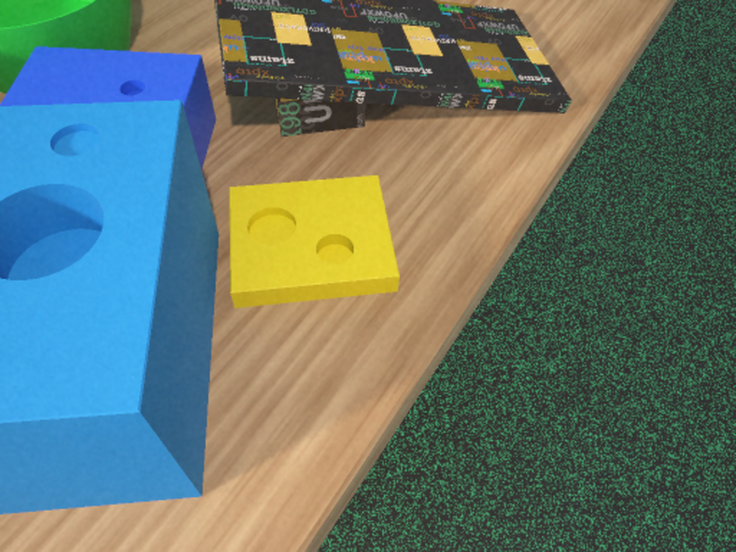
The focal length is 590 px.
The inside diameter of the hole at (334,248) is 17 millimetres.
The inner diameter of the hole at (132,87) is 11 millimetres.
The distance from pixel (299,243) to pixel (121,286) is 102 millimetres.
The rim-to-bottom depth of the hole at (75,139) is 3 millimetres.
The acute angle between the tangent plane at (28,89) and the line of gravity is 90 deg.
